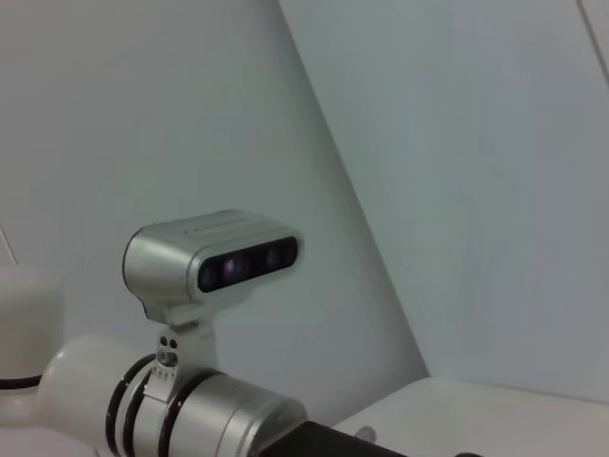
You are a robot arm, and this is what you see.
Is the spot at pixel [522, 251] further away from the camera than the spot at pixel [311, 126]?
(A) No (B) Yes
Answer: (A) No
Which is more close to camera, the spot at pixel [98, 86] or the spot at pixel [159, 425]?
(A) the spot at pixel [159, 425] (B) the spot at pixel [98, 86]
Answer: (A) the spot at pixel [159, 425]
How far apart, point to point, are the spot at pixel [522, 251] and the spot at pixel [84, 449]?
(A) 0.443 m (B) 0.121 m (C) 0.232 m (D) 0.063 m
Answer: (A) 0.443 m
how far the spot at pixel [311, 126] from the spot at pixel [449, 416]
(A) 0.197 m (B) 0.326 m
Answer: (B) 0.326 m
what's the real distance the spot at pixel [159, 425] to the spot at pixel [98, 86]
(A) 0.252 m (B) 0.463 m
Answer: (B) 0.463 m
camera to the spot at pixel [449, 416] distance pls
(A) 0.774 m (B) 1.298 m
Answer: (A) 0.774 m
Along the viewing direction, how far away is the spot at pixel [84, 449]?
(A) 0.460 m (B) 0.763 m
Answer: (B) 0.763 m
